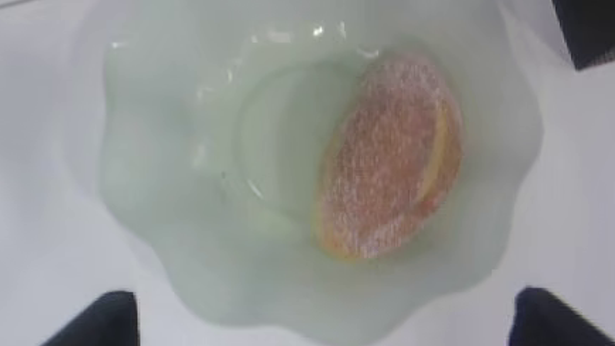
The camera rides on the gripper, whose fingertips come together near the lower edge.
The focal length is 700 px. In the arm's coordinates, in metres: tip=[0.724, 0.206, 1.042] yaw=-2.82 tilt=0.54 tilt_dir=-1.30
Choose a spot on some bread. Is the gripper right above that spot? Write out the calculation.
Bread: pixel (393, 156)
Where the gripper would land: (302, 297)
Error right in the picture ~ 0.041 m
Error up in the picture ~ 0.067 m
Picture right, in the arm's axes = (cos(yaw), sin(yaw)) = (cos(-2.82), sin(-2.82)) = (-0.949, -0.316)
Picture up, in the arm's axes = (-sin(yaw), cos(yaw)) = (0.316, -0.949)
Move = error right * picture right + error up * picture up = 0.041 * (-0.949, -0.316) + 0.067 * (0.316, -0.949) = (-0.018, -0.077) m
Goal = tip + move = (0.724, 0.206) + (-0.018, -0.077) = (0.706, 0.129) m
Distance to move = sqrt((-0.018)**2 + (-0.077)**2) = 0.079 m
Lined up (within 0.02 m)? 0.079 >= 0.02, so no
